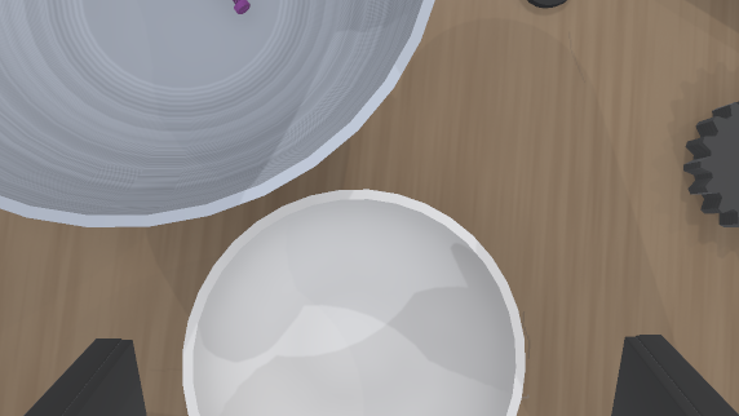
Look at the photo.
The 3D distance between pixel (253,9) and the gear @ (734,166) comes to 186 millimeters.
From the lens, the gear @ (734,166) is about 193 millimeters away.
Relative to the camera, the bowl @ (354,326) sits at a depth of 186 millimeters.
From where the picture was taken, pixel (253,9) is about 190 millimeters away.
